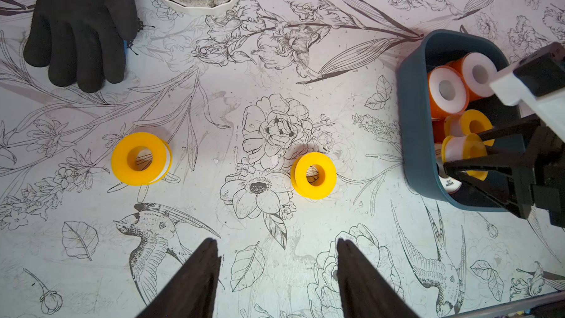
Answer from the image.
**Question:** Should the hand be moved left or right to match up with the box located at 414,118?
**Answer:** Right.

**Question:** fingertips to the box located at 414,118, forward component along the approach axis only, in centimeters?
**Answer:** 22.0cm.

